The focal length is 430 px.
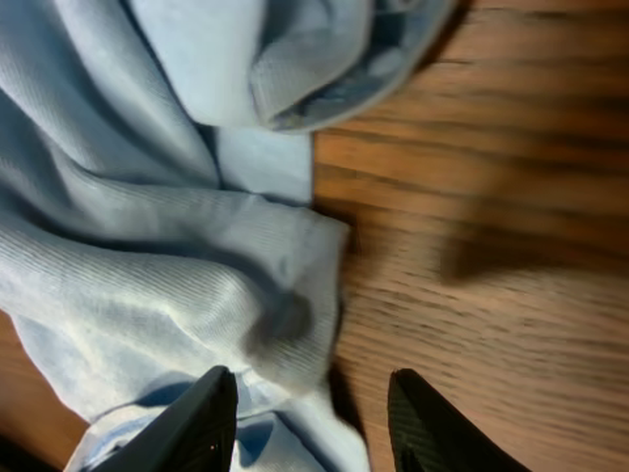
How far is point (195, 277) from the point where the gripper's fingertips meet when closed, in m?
0.040

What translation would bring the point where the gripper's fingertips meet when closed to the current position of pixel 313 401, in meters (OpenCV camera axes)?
(0.001, 0.023, 0.051)

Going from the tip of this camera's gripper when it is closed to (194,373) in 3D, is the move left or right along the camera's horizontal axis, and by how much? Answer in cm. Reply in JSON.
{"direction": "left", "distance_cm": 3.6}

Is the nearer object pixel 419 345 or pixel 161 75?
pixel 161 75

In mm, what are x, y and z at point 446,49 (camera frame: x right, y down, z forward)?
(26, -36, 83)

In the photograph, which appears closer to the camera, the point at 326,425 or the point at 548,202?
the point at 548,202

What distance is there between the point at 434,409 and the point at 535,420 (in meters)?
0.065

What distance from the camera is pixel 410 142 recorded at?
95 mm

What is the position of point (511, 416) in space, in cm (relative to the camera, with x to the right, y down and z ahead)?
(5.6, 5.1, 12.0)

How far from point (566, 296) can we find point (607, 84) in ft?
0.152

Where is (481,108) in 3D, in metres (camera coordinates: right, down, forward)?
(0.033, -0.026, 0.085)

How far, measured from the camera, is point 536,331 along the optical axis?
104 millimetres

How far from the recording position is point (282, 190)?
115 millimetres

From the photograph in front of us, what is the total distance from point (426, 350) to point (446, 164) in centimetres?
5.7

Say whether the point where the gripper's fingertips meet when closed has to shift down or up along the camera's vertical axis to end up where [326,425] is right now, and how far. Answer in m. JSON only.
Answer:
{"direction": "down", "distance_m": 0.034}

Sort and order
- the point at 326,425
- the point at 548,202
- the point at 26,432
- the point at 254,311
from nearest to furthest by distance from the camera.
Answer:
the point at 548,202
the point at 254,311
the point at 326,425
the point at 26,432

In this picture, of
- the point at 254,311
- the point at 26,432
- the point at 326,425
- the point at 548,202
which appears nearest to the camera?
the point at 548,202

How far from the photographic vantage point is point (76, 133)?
103 mm

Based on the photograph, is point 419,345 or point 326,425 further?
point 326,425

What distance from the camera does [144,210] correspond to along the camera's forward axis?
4.32 inches

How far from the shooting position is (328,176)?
0.109 m

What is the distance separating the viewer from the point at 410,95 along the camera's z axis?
90 mm

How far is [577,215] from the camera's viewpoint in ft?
0.285

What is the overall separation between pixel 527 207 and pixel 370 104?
1.58 inches

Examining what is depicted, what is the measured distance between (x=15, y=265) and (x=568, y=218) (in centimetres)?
12.8

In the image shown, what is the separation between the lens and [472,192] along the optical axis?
94 mm

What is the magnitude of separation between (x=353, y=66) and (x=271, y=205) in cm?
4.4
